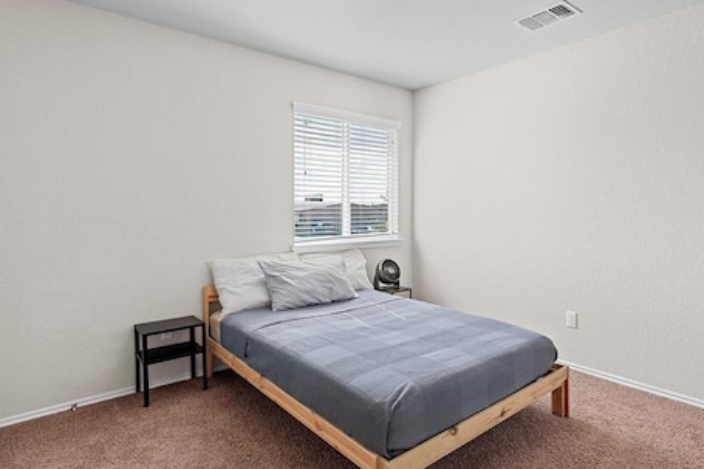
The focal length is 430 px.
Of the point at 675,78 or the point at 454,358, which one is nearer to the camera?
the point at 454,358

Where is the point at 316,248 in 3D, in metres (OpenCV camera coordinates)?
(-0.31, 0.11, 4.01)

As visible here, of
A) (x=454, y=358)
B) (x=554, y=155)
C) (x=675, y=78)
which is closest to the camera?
(x=454, y=358)

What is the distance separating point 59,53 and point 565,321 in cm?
405

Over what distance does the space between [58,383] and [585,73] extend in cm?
421

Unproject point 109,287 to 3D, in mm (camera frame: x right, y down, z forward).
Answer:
(-1596, 336, 2997)

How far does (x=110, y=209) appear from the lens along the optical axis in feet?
9.76

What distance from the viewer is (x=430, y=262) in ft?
15.1

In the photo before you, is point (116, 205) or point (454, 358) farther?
point (116, 205)

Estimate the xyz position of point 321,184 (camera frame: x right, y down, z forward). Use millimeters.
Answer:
(-281, -477, 4087)

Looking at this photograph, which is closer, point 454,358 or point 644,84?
point 454,358

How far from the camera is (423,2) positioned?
8.66 ft

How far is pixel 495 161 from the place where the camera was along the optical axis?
3.89 meters

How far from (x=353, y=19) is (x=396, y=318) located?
81.4 inches

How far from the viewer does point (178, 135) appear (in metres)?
3.21

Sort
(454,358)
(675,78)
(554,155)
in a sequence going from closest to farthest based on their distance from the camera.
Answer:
1. (454,358)
2. (675,78)
3. (554,155)

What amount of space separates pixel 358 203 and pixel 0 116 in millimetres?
2784

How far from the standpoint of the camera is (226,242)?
11.5 ft

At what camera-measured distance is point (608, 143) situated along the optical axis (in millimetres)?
3086

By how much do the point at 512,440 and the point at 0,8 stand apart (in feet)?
12.4

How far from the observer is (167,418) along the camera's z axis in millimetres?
2737

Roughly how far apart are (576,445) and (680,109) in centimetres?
220

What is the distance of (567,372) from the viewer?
2.62m
